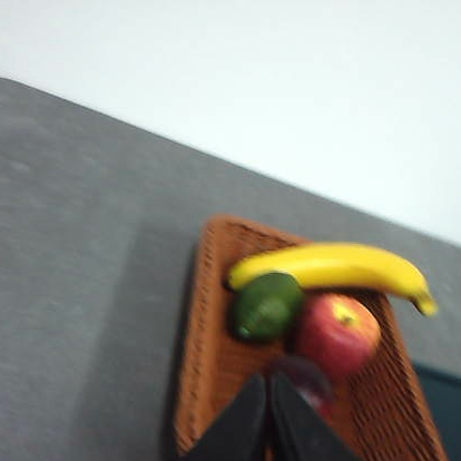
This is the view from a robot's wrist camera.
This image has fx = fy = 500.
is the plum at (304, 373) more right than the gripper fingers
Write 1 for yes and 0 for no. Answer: 1
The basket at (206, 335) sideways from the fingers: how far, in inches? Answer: My estimate is 2 inches to the left.
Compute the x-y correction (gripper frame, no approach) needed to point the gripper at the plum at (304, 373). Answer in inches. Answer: Move the gripper 1 inch to the right and 5 inches down.
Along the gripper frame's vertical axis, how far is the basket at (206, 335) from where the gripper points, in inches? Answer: It's 4 inches down.
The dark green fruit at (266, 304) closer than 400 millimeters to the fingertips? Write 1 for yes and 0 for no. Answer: 1
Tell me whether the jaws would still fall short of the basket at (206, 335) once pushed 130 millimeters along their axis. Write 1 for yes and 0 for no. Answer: 1
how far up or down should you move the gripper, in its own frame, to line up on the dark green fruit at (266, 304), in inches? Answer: It's 4 inches down in the gripper's frame.
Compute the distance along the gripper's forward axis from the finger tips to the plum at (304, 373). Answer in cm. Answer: 21 centimeters in the pointing direction.
